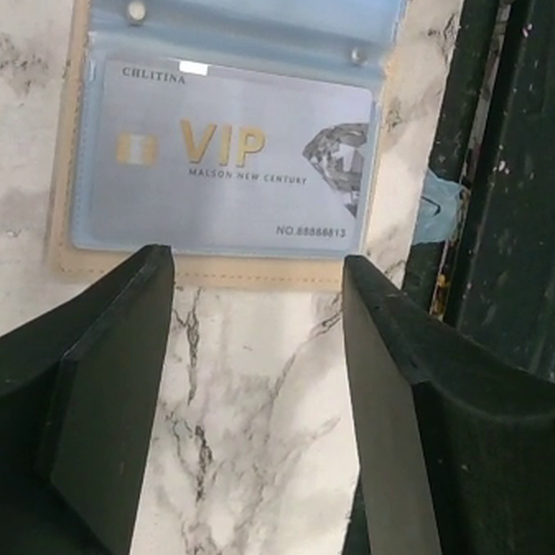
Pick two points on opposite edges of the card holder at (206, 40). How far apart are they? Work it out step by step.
Actual size ≈ 9.6 cm
Edge pixels: (74, 23), (385, 63)
Size in pixels = sqrt((385 - 74)^2 + (63 - 23)^2) = 314 px
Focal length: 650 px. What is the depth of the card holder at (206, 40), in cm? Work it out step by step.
Depth = focal length * actual size / size in pixels = 650 * 9.6 / 314 = 19.9 cm
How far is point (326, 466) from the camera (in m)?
0.25
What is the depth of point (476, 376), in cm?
7.8
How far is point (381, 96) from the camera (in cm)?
21.3
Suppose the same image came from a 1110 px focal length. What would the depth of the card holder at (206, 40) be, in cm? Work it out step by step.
Depth = focal length * actual size / size in pixels = 1110 * 9.6 / 314 = 33.9 cm
